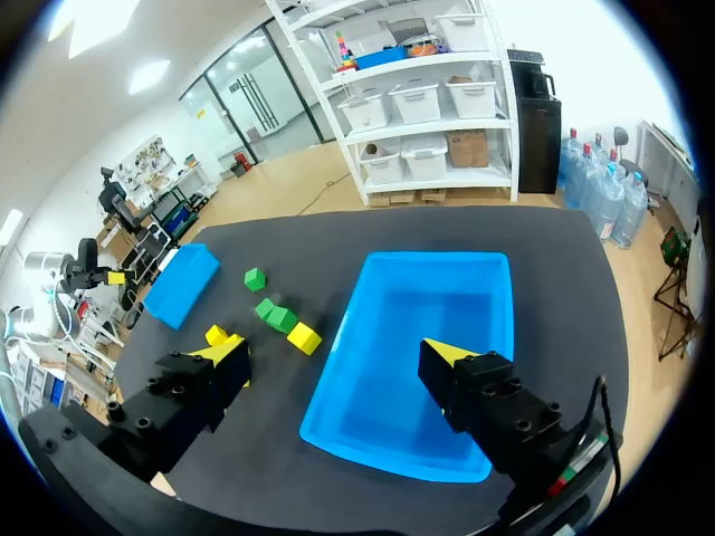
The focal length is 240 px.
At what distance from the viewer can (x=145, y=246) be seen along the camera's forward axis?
2.07m

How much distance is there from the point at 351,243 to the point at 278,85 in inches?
135.77

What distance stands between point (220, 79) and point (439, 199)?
12.643ft

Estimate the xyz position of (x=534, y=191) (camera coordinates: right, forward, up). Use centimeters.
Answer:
(128.1, 115.2, 46.8)

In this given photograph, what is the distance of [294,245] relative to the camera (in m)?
0.50

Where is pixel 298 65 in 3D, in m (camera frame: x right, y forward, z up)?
(-0.608, 2.339, 2.653)

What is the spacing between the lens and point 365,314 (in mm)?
278

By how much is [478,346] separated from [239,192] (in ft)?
11.96

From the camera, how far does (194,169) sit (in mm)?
3512

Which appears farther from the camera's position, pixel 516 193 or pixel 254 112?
pixel 254 112

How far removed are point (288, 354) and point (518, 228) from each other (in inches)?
16.26

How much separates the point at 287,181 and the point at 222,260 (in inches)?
92.22

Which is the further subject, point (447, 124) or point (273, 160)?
point (273, 160)

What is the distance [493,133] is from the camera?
1.16 meters

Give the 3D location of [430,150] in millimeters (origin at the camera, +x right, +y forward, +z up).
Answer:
(524, 1249, 670)

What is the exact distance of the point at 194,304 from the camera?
0.50 metres

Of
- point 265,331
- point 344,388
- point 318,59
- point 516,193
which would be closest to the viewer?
point 344,388

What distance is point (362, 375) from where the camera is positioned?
0.850 ft

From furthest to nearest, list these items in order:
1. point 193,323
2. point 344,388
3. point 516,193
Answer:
point 516,193
point 193,323
point 344,388

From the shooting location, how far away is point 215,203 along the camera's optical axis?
3.49 meters

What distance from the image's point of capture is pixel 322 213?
538 mm

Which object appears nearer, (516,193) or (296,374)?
(296,374)

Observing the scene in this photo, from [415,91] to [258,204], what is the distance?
2115mm
